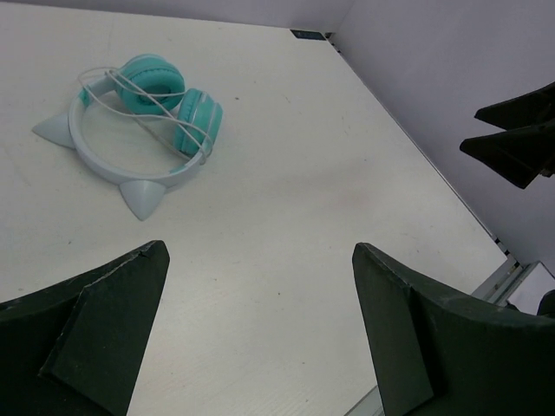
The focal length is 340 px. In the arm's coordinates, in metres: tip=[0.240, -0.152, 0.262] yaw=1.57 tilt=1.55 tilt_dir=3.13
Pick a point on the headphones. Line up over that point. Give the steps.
Headphones: pixel (149, 86)
Spot straight below the gripper: (161, 371)
Gap right in the image ≈ -0.094 m
Gap up in the image ≈ 0.321 m
Image right, in the arm's axes = (cos(yaw), sin(yaw)) = (cos(1.57), sin(1.57)) = (0.001, 1.000)
Image up, in the arm's axes = (-sin(yaw), cos(yaw)) = (-1.000, 0.001)
Move = gap right × image right + gap up × image up = -0.094 × (0.001, 1.000) + 0.321 × (-1.000, 0.001) = (-0.321, -0.094) m
New position = tip + move = (0.240, -0.152) + (-0.321, -0.094) = (-0.081, -0.246) m
Distance to move = √((-0.321)² + (-0.094)²) = 0.334 m
Lined up before moving (within 0.02 m)? 0.334 ≥ 0.02, so no
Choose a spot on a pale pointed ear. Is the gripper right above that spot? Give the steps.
Pale pointed ear: pixel (143, 195)
Spot straight below the gripper: (161, 371)
Gap right in the image ≈ -0.063 m
Gap up in the image ≈ 0.188 m
Image right, in the arm's axes = (cos(yaw), sin(yaw)) = (cos(1.57), sin(1.57)) = (0.001, 1.000)
Image up, in the arm's axes = (-sin(yaw), cos(yaw)) = (-1.000, 0.001)
Move = gap right × image right + gap up × image up = -0.063 × (0.001, 1.000) + 0.188 × (-1.000, 0.001) = (-0.188, -0.063) m
New position = tip + move = (0.240, -0.152) + (-0.188, -0.063) = (0.052, -0.215) m
Distance to move = √((-0.188)² + (-0.063)²) = 0.198 m
Lined up (within 0.02 m)? 0.198 ≥ 0.02, so no
